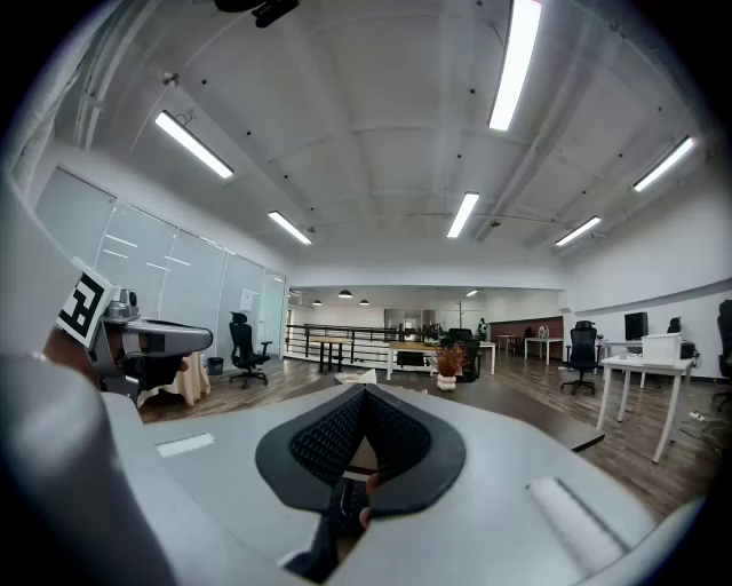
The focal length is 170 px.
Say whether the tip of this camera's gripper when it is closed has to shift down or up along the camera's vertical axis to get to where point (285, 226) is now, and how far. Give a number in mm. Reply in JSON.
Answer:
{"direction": "up", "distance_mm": 1318}

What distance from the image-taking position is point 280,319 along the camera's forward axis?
4432 millimetres

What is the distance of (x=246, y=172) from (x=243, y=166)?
135 mm

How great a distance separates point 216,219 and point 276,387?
3235 mm

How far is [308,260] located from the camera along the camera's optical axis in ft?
15.491

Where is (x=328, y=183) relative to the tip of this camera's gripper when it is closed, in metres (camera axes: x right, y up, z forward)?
(-0.699, 2.201, 2.789)

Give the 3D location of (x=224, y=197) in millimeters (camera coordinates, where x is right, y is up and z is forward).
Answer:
(-2784, 1962, 2556)

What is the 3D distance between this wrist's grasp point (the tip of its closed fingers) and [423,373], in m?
4.112

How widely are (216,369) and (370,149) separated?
4.499 m

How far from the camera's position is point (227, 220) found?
2.710 m

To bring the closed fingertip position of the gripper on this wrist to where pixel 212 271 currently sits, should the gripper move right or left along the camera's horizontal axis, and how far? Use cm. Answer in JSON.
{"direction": "left", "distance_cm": 277.9}

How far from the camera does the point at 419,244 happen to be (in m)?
4.116

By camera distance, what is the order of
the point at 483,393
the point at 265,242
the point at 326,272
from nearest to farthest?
1. the point at 483,393
2. the point at 265,242
3. the point at 326,272

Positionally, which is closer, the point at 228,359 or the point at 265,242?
the point at 228,359

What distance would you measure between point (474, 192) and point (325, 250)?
3800 mm

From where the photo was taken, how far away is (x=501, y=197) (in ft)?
7.719

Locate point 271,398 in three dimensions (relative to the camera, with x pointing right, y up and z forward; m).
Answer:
(-1.299, -1.402, 2.002)

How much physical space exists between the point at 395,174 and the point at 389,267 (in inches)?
82.40

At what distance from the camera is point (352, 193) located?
316.0 centimetres

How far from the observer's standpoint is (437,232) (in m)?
4.062

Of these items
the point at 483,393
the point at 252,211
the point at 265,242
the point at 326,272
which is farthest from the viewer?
the point at 326,272

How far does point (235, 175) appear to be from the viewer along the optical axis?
227.3cm

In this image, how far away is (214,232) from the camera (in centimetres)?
248.6

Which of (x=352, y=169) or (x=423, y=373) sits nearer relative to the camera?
(x=352, y=169)

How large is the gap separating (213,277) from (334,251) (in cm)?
294.7

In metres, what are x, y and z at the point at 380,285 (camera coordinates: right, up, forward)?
(0.346, 0.276, 4.182)

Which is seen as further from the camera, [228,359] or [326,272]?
[326,272]
